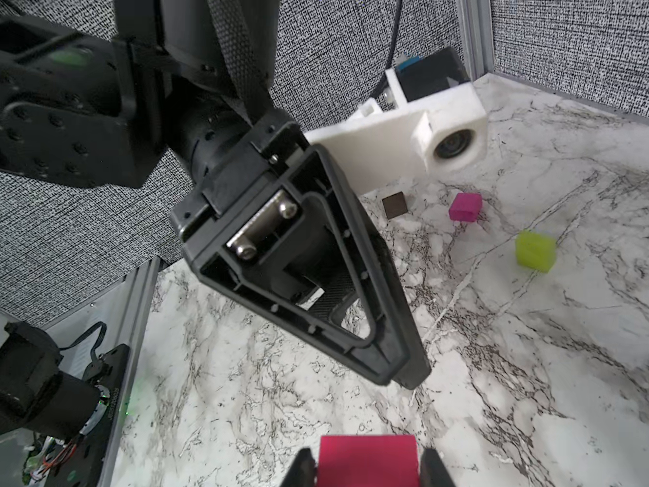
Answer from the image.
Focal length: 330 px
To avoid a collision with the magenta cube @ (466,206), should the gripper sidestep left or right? left
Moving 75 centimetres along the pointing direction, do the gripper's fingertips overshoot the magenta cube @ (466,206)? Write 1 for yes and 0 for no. 1
